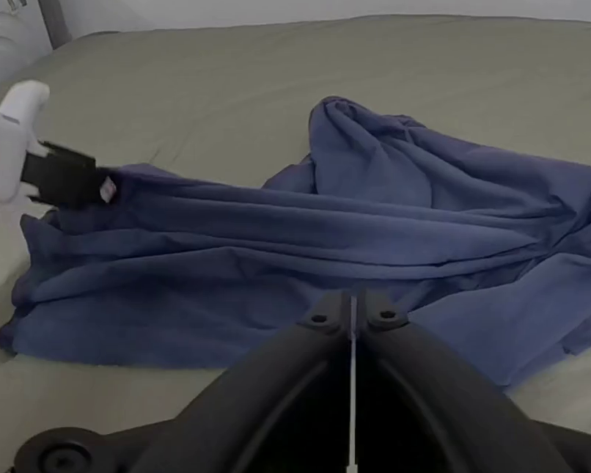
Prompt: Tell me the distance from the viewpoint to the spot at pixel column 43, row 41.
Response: Around 118.0 cm.

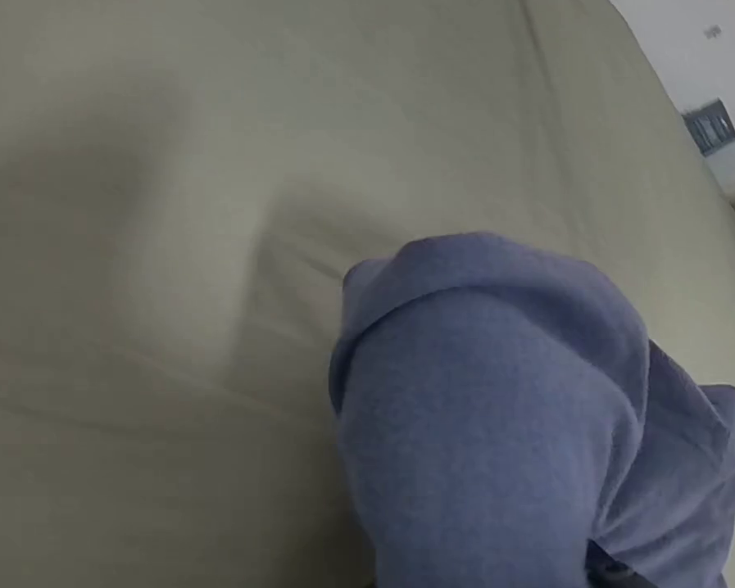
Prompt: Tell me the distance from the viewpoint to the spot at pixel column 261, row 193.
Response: Around 12.9 cm.

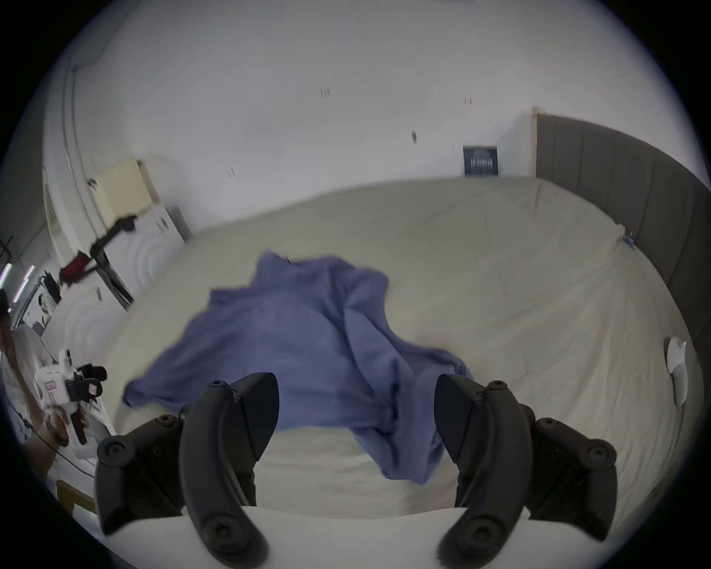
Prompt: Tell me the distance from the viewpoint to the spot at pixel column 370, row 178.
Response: Around 91.3 cm.

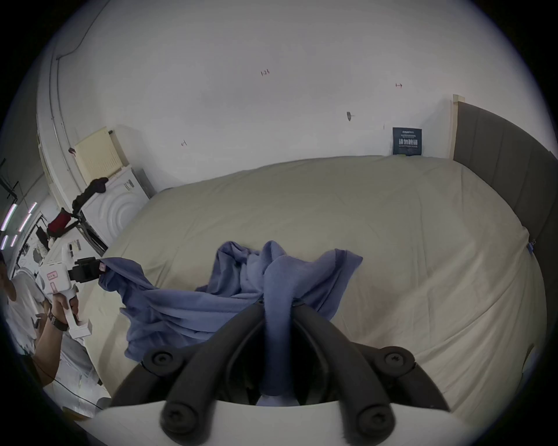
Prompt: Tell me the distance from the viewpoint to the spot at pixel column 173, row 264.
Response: Around 41.5 cm.

